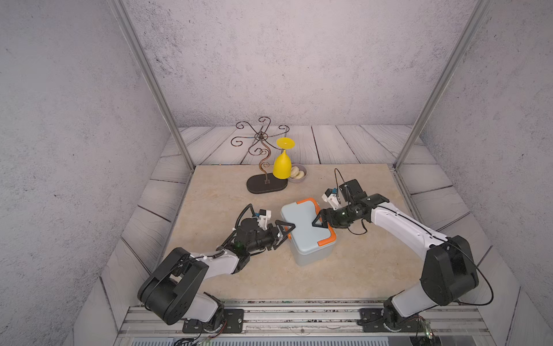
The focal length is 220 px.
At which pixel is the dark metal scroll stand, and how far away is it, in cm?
(266, 183), 113.4 cm
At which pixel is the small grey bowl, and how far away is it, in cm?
(301, 168), 114.1 cm
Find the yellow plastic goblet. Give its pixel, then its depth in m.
(281, 168), 0.929 m
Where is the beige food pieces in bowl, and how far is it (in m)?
(296, 173), 1.115 m
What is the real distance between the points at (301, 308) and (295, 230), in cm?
27.6
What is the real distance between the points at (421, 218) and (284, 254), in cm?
70.2
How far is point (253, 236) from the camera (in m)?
0.70
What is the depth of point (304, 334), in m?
0.73
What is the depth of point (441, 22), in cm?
75.9
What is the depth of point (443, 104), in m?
0.92
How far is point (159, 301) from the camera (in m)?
0.43
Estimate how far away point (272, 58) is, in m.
0.85
